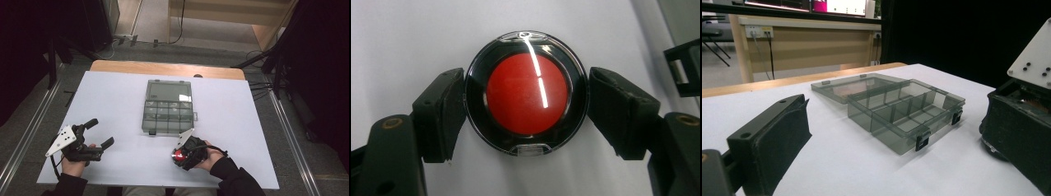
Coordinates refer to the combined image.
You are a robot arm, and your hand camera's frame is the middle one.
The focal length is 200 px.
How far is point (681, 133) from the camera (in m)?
0.05
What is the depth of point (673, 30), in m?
0.11
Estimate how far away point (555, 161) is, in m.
0.10
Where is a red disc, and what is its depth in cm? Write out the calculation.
Pixel: (527, 93)
Endpoints: (486, 86), (566, 102)
Size in the image = √((566 − 486)² + (102 − 86)²) = 82 px
Actual size ≈ 3.5 cm
Depth = focal length × actual size ÷ size in the image = 200 × 3.5 ÷ 82 = 8.5 cm
